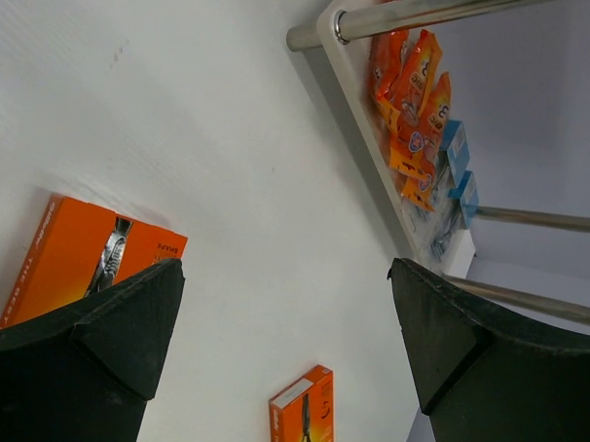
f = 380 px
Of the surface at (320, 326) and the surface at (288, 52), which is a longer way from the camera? The surface at (320, 326)
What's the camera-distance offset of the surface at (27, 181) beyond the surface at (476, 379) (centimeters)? 16.3 cm
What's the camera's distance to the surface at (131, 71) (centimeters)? 28.2 cm
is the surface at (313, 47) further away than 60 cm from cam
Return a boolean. False
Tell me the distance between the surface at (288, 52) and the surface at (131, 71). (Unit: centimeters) 17.5 cm
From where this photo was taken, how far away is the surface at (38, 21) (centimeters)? 23.6 cm
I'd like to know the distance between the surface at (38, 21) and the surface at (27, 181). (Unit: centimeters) 9.9 cm
